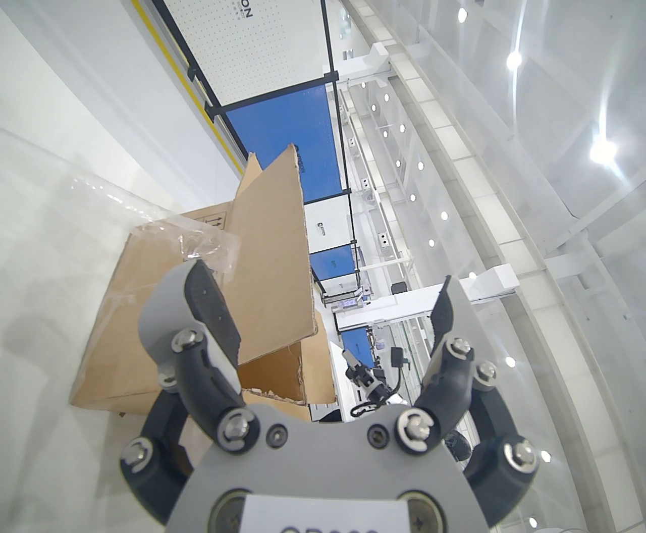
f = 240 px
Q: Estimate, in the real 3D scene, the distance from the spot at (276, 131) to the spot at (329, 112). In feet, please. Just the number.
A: 1.8
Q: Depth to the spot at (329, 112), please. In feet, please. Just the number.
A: 7.4
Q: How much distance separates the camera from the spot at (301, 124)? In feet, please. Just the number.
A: 7.6
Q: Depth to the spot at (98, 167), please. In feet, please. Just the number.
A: 1.0
